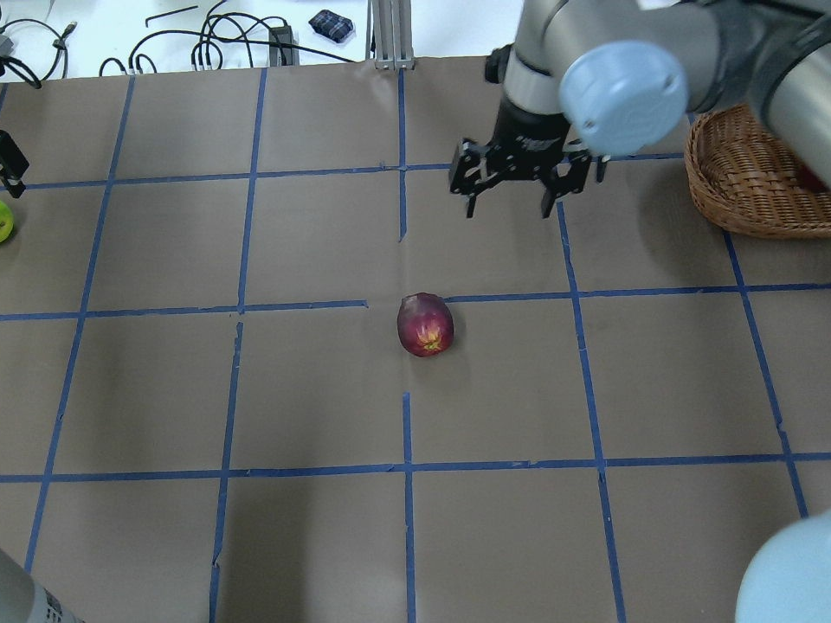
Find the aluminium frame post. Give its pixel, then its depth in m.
(389, 35), 0.999 m
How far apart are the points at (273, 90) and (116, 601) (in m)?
0.823
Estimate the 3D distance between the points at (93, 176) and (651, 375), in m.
0.930
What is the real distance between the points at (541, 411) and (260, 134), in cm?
64.9
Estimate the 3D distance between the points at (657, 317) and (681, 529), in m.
0.285
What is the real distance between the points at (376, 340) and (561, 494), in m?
0.318
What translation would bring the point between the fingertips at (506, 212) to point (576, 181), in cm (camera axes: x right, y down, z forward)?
6.6, -2.4, -6.1
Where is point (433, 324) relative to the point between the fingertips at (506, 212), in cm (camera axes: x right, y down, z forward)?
-8.5, 13.6, 6.0
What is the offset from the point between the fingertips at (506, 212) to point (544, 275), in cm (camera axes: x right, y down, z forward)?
8.5, 6.7, 16.1
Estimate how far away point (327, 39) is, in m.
1.216
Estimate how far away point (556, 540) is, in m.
0.741
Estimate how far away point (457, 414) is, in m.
0.809
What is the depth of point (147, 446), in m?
0.815
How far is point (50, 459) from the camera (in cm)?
81.6
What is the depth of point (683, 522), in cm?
74.1
